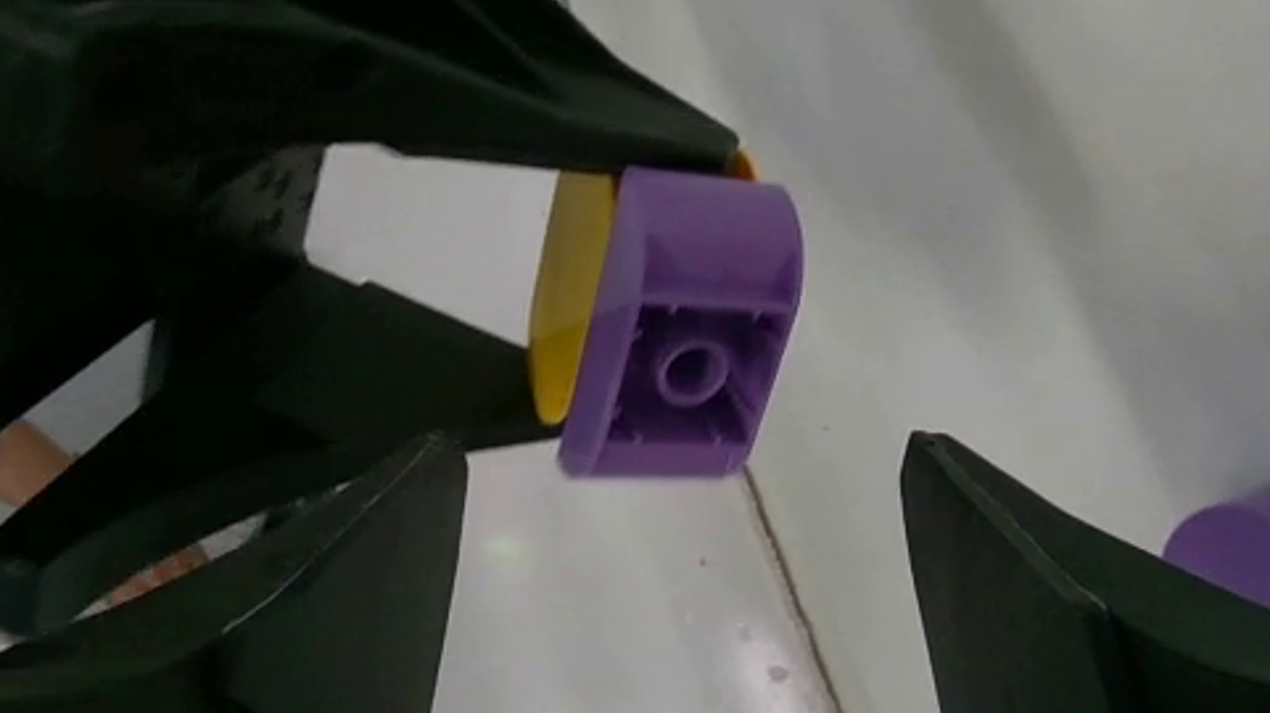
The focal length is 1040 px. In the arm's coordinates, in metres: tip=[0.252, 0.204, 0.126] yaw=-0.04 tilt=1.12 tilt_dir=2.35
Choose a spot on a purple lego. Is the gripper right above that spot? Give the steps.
Purple lego: at (701, 275)
Going straight down, the gripper lands at: (1225, 336)
Gap right in the picture ≈ -0.026 m
Gap up in the picture ≈ 0.021 m
Picture right, in the arm's axes = (cos(yaw), sin(yaw)) = (cos(-0.04), sin(-0.04)) = (0.999, -0.040)
Picture up, in the arm's axes = (-sin(yaw), cos(yaw)) = (0.040, 0.999)
Move = gap right · picture right + gap up · picture up = -0.026 · (0.999, -0.040) + 0.021 · (0.040, 0.999) = (-0.025, 0.022) m
New position = tip + move = (0.252, 0.204) + (-0.025, 0.022) = (0.227, 0.226) m
Distance to move = √((-0.025)² + 0.022²) = 0.033 m
Lined up (within 0.02 m)? 0.033 ≥ 0.02, so no
